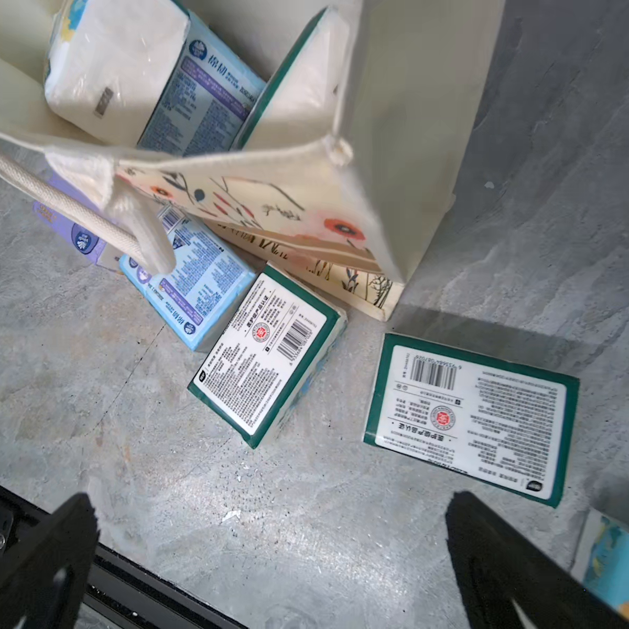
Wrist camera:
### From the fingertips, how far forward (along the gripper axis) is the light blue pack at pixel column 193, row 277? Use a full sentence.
Looking down the gripper's axis, the fingertips are behind the light blue pack at pixel column 193, row 277 by 27.9 cm.

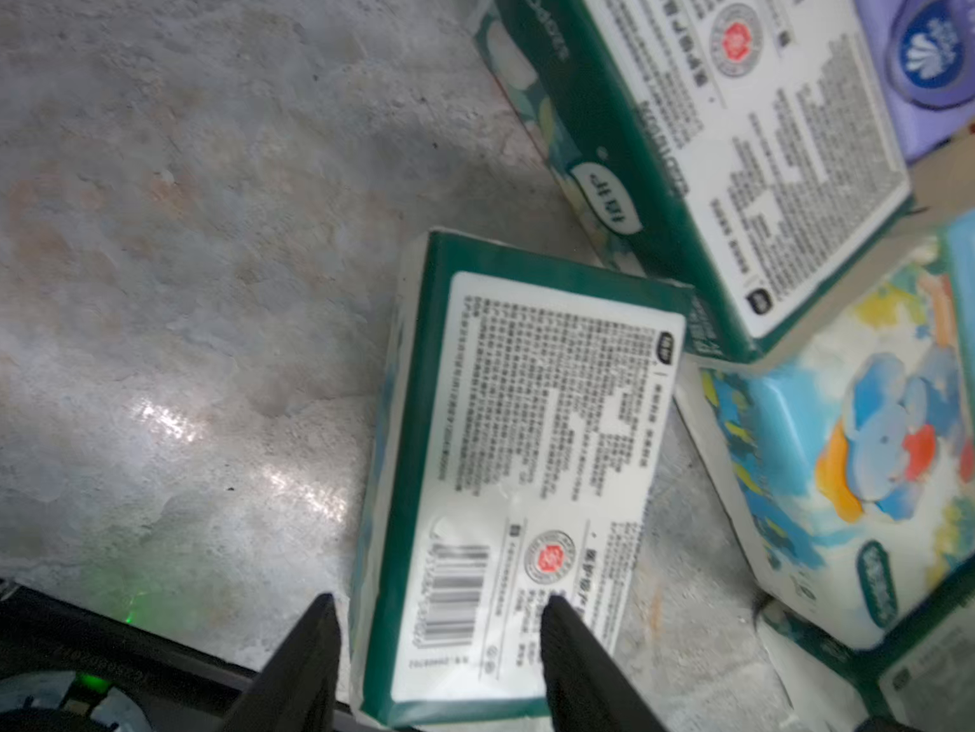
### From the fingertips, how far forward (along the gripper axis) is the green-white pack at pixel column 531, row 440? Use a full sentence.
Looking down the gripper's axis, the fingertips are behind the green-white pack at pixel column 531, row 440 by 4.4 cm.

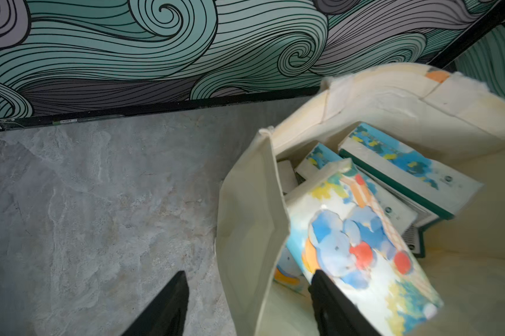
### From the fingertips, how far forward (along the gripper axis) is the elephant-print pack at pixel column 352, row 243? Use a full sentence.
Looking down the gripper's axis, the fingertips are behind the elephant-print pack at pixel column 352, row 243 by 6.2 cm.

